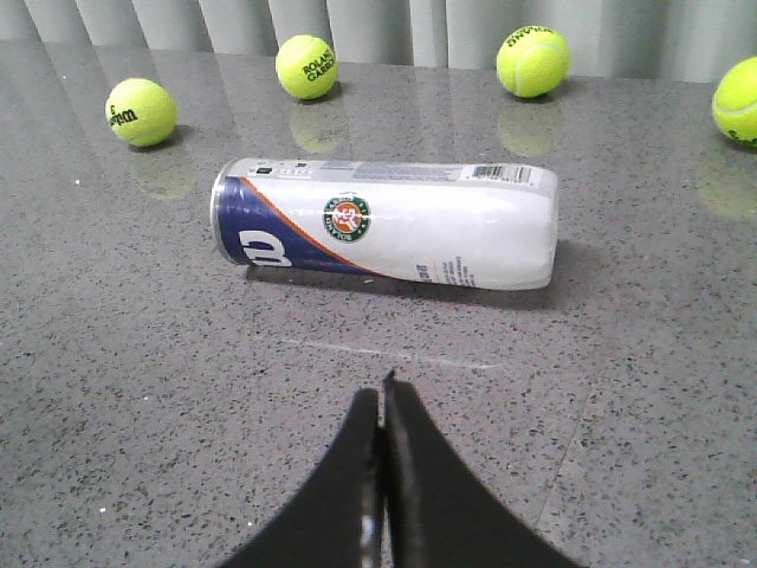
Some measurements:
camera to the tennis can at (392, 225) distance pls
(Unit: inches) 13.4 inches.
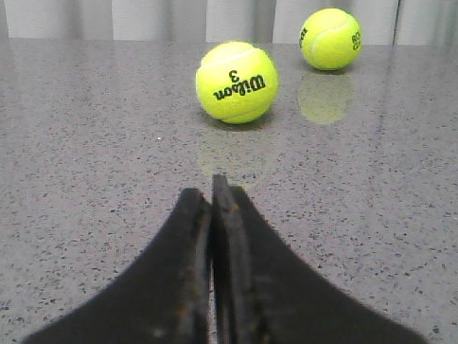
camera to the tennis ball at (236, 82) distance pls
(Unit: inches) 14.7 inches.
